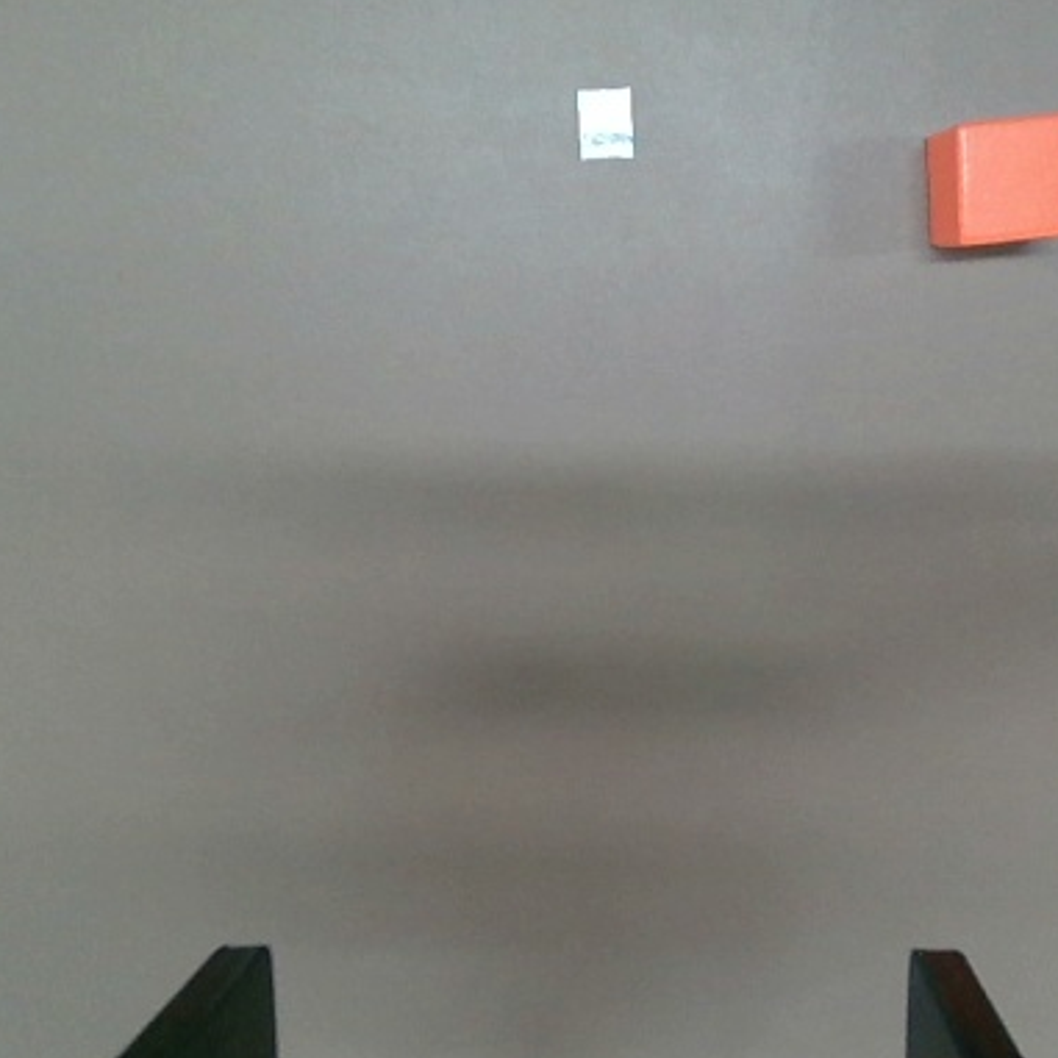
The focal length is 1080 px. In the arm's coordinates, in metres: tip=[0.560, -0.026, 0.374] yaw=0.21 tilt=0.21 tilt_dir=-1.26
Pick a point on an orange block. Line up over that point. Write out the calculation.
Orange block: pixel (1001, 173)
Where the gripper would land: (622, 471)
Error right in the picture ≈ 0.163 m
Error up in the picture ≈ 0.133 m
Picture right, in the arm's axes = (cos(yaw), sin(yaw)) = (cos(0.21), sin(0.21)) = (0.978, 0.208)
Picture up, in the arm's axes = (-sin(yaw), cos(yaw)) = (-0.208, 0.978)
Move = error right × picture right + error up × picture up = 0.163 × (0.978, 0.208) + 0.133 × (-0.208, 0.978) = (0.132, 0.164) m
Target = tip + move = (0.560, -0.026) + (0.132, 0.164) = (0.692, 0.138) m
Distance to move = √(0.132² + 0.164²) = 0.211 m
Lined up before moving (within 0.02 m)? 0.211 ≥ 0.02, so no
